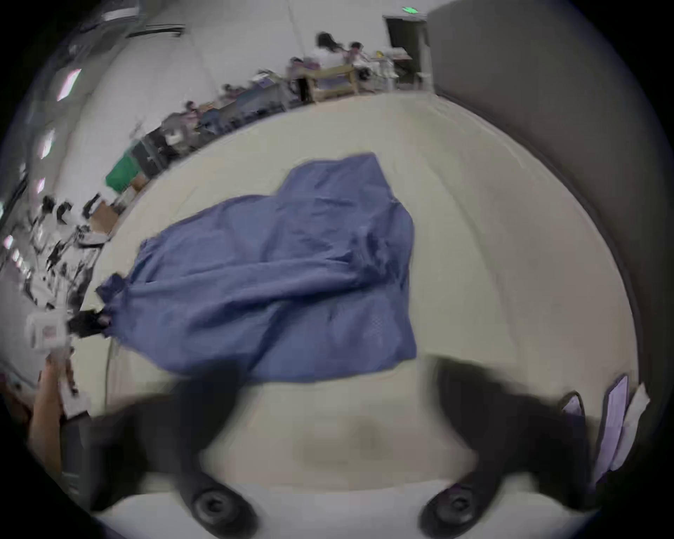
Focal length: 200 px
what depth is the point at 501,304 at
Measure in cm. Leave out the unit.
15.2
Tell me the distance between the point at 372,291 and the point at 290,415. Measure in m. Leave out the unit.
0.140
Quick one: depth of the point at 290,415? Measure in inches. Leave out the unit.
5.6
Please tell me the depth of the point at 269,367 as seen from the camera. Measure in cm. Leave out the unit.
17.1
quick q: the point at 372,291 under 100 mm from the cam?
No
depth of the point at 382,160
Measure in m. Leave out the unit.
0.317
